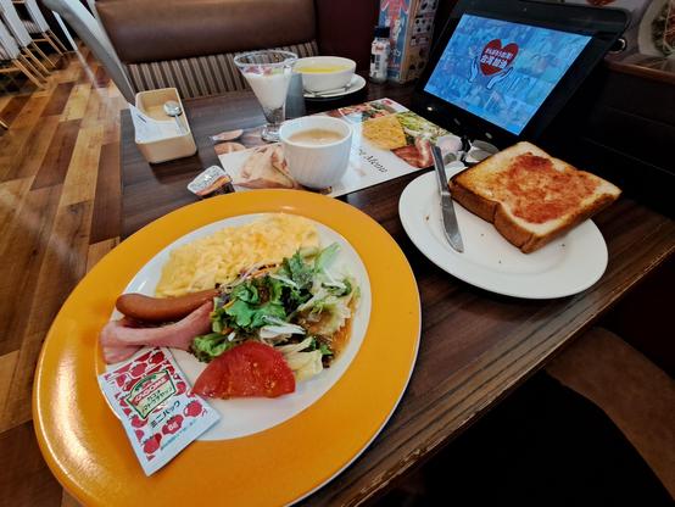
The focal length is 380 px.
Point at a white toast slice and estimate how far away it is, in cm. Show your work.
Position in the image: (530, 194)
Endpoints: (450, 188), (613, 201)
Span in the image = √((613 − 450)² + (201 − 188)²) = 164 px
Physical span ≈ 14.5 cm
Distance from the camera = focal length × physical span / span in the image = 380 × 14.5 / 164 = 33.6 cm
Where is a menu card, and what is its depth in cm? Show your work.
Position in the image: (368, 157)
Endpoints: (222, 165), (448, 133)
Span in the image = √((448 − 222)² + (165 − 133)²) = 228 px
Physical span ≈ 26.0 cm
Distance from the camera = focal length × physical span / span in the image = 380 × 26.0 / 228 = 43.3 cm
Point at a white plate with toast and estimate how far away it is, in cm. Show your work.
Position in the image: (496, 252)
Endpoints: (399, 213), (596, 279)
Span in the image = √((596 − 399)² + (279 − 213)²) = 208 px
Physical span ≈ 16.2 cm
Distance from the camera = focal length × physical span / span in the image = 380 × 16.2 / 208 = 29.6 cm
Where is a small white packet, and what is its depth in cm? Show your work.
Position in the image: (156, 406)
Endpoints: (130, 358), (179, 451)
Span in the image = √((179 − 130)² + (451 − 358)²) = 105 px
Physical span ≈ 6.2 cm
Distance from the camera = focal length × physical span / span in the image = 380 × 6.2 / 105 = 22.4 cm
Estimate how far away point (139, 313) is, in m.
0.261
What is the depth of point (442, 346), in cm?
25.1
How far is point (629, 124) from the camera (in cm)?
33.4
